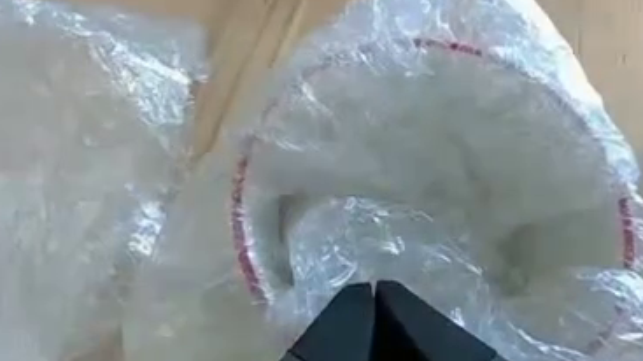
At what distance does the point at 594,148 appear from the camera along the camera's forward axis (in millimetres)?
117

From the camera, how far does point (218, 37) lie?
240 mm

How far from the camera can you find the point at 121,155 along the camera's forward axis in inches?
8.05

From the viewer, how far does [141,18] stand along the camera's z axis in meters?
0.236

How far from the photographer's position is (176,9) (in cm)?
24.2

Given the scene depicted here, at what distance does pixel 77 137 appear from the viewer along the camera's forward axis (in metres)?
0.206

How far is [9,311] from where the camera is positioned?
17.8cm
